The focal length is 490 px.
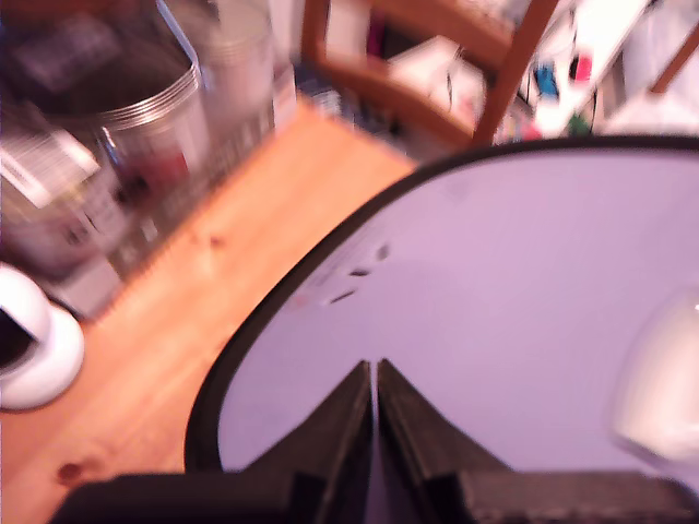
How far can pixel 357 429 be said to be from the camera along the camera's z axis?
0.322 ft

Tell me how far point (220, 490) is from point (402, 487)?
4.7 cm

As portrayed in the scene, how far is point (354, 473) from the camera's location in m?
0.096

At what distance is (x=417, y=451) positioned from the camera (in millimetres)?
85

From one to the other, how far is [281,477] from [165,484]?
0.013m

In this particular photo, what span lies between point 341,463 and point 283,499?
31mm

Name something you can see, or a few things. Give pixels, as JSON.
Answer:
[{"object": "wooden chair", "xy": [506, 82]}]

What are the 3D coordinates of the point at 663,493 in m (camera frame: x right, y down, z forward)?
(0.033, 0.025, 0.053)

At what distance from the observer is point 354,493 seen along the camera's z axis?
0.318ft

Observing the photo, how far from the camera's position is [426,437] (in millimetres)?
89

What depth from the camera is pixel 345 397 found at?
0.350 ft

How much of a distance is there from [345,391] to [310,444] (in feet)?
0.079

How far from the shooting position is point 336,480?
8.1 centimetres

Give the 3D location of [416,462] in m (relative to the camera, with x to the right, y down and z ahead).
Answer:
(0.010, 0.033, 0.082)

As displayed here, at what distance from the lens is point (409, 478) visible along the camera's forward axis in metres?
0.084
